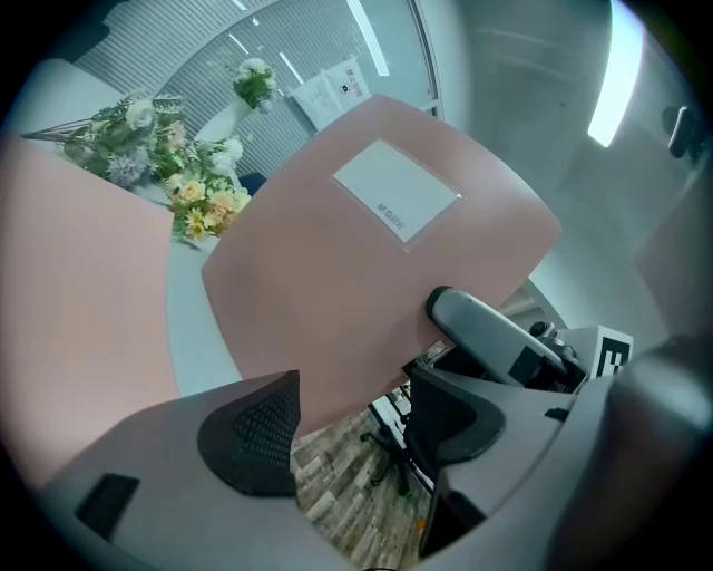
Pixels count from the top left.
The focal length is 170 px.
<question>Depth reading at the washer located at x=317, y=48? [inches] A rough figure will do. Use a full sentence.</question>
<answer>The camera can't see the washer from here.</answer>
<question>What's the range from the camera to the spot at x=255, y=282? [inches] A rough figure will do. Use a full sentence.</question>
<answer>Measured from the camera, the spot at x=255, y=282 is 6 inches away.</answer>
